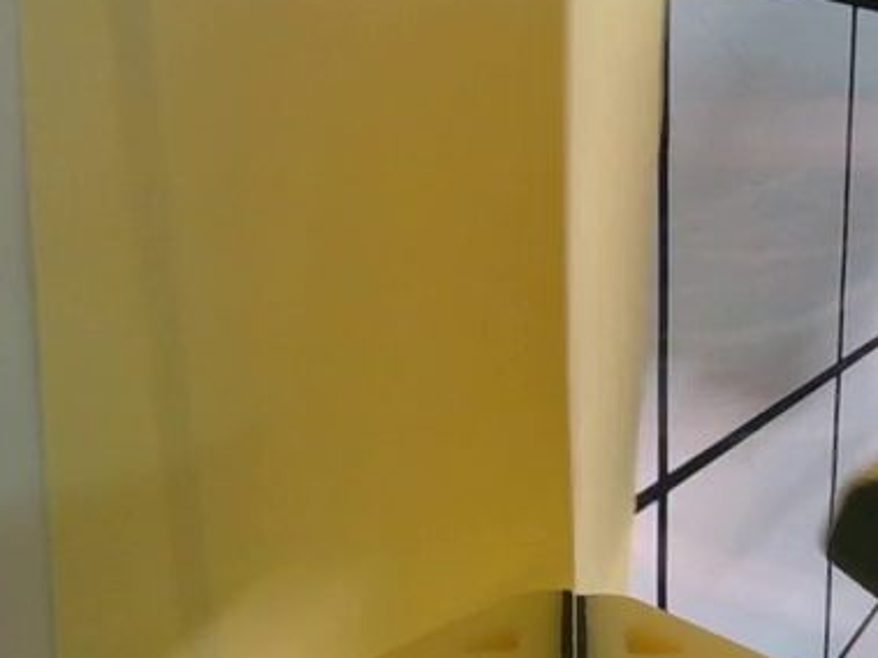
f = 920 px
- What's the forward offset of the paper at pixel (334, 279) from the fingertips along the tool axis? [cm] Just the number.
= 3.0
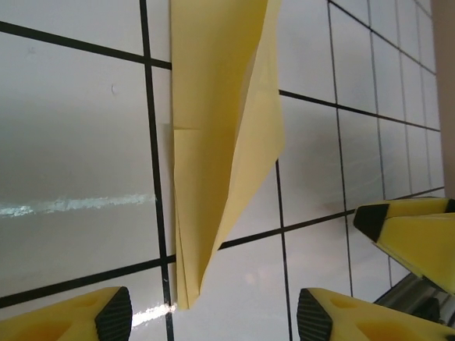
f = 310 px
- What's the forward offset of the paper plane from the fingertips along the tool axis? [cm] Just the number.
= 11.0
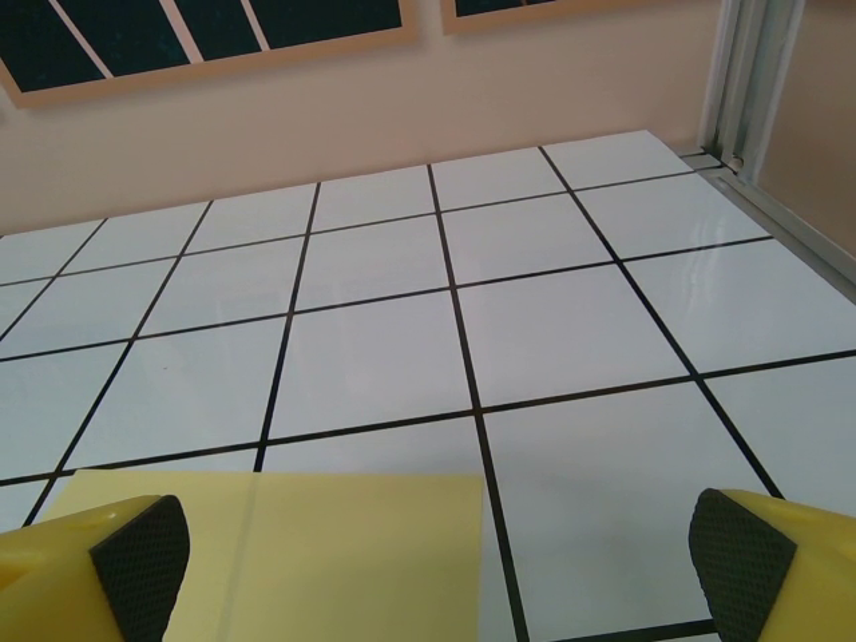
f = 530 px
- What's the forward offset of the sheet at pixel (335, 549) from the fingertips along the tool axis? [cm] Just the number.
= 7.1
